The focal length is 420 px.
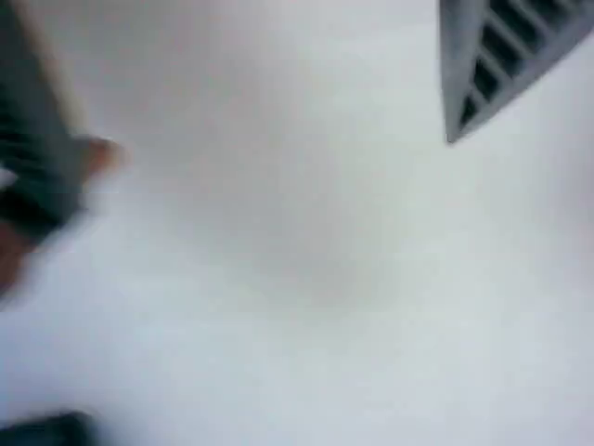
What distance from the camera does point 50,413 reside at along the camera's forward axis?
24.2cm

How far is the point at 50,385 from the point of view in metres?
0.244

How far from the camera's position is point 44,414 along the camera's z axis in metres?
0.241

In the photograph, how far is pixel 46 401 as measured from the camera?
24.2cm

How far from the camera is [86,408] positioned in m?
0.245

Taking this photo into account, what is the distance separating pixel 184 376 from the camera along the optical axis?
255 mm

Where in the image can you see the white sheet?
[325,280]
